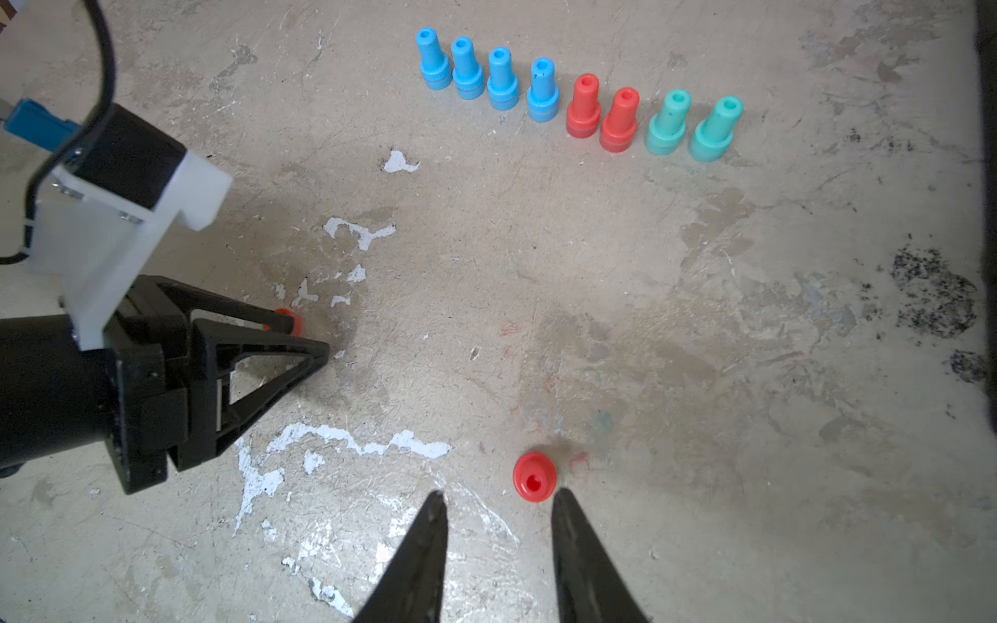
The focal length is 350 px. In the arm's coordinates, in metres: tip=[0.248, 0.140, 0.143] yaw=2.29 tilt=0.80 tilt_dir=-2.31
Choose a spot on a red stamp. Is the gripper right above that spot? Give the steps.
Red stamp: pixel (533, 477)
Going straight down, the gripper lands at: (519, 475)
Error right in the image ≈ 0.008 m
Error up in the image ≈ 0.000 m
Image right, in the arm's axes = (cos(yaw), sin(yaw)) = (cos(2.29), sin(2.29)) = (-0.659, 0.752)
Image up, in the arm's axes = (-sin(yaw), cos(yaw)) = (-0.752, -0.659)
Move = error right × image right + error up × image up = 0.008 × (-0.659, 0.752) + 0.000 × (-0.752, -0.659) = (-0.005, 0.006) m
New position = tip + move = (0.248, 0.140) + (-0.005, 0.006) = (0.243, 0.146) m
Length of the move = √((-0.005)² + 0.006²) = 0.008 m
Lined up (within 0.02 m)? 0.008 < 0.02, so yes
